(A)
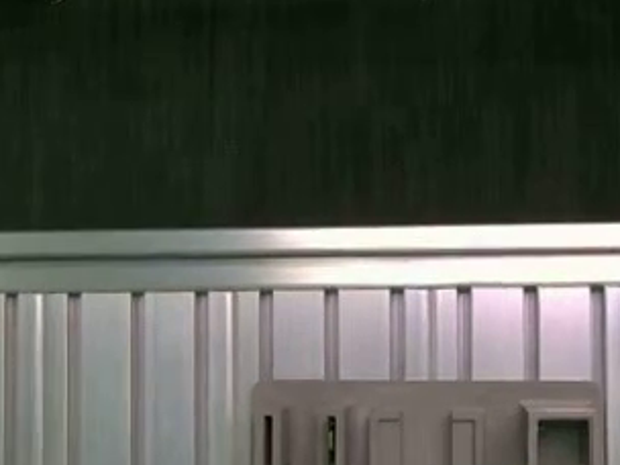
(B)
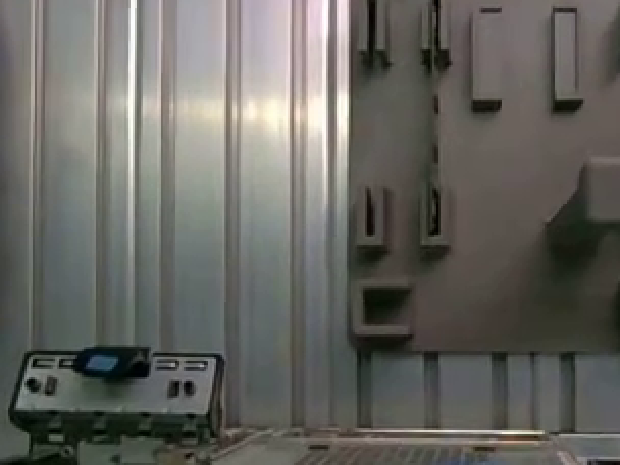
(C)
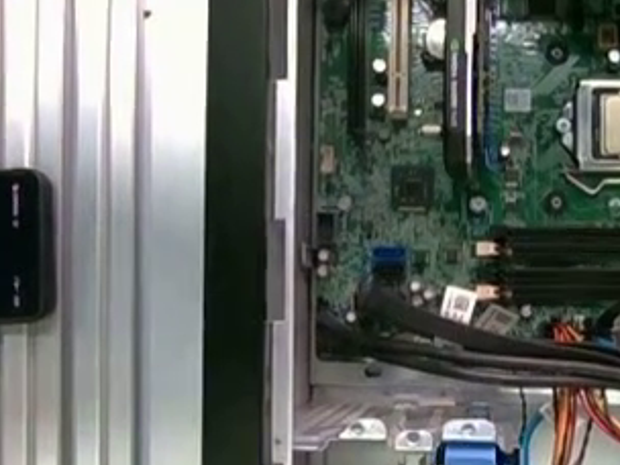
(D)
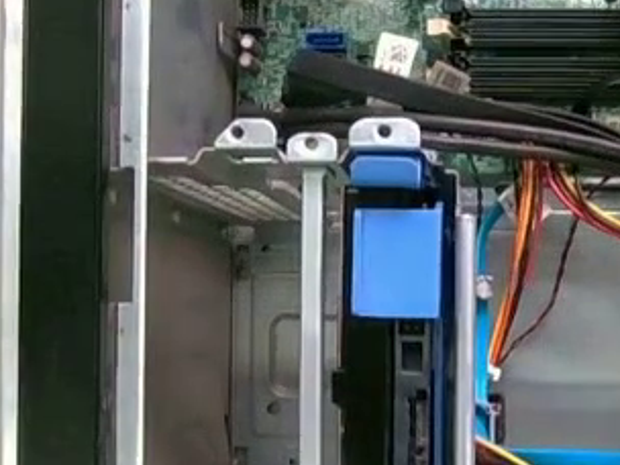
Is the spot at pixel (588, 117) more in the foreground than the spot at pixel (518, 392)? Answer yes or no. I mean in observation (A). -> No
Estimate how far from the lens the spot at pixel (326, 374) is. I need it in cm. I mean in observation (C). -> 41
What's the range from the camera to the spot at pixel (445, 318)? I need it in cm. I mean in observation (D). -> 20
